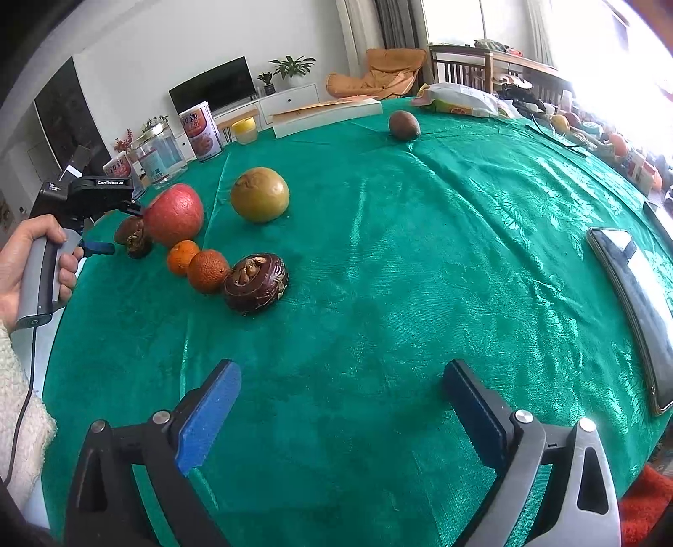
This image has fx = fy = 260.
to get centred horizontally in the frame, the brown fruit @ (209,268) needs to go right.
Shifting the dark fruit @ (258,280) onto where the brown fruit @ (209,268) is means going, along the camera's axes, 43 mm left, 9 mm up and 15 mm forward.
